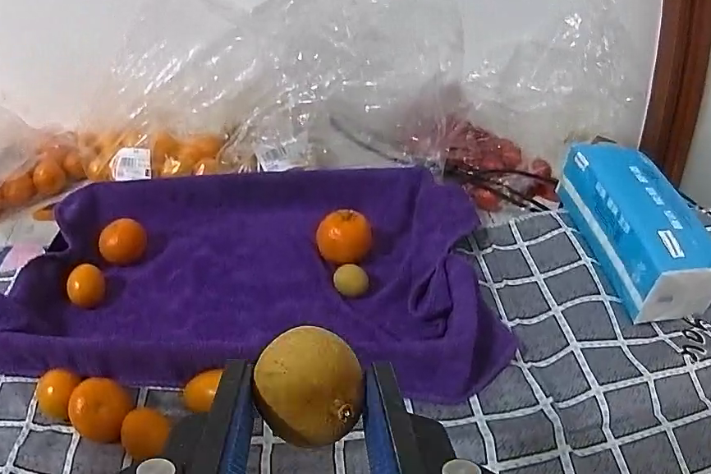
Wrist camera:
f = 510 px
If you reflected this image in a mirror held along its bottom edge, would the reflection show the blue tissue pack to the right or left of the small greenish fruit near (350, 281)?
Right.
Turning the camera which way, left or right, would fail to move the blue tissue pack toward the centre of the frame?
Left.
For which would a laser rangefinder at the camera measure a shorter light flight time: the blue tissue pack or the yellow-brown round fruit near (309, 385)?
The yellow-brown round fruit.
